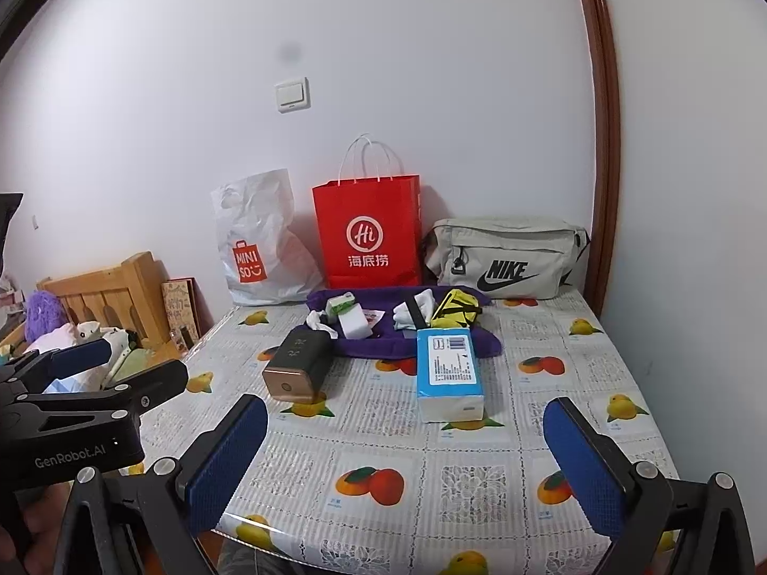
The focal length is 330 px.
(1) Would a sleeve tailored to the grey Nike bag @ 497,255 be too loose on the blue box @ 450,394?
Solution: yes
(2) When grasped by the same hand, would the grey Nike bag @ 497,255 stick out less far from the fingers than the blue box @ 450,394?
Solution: no
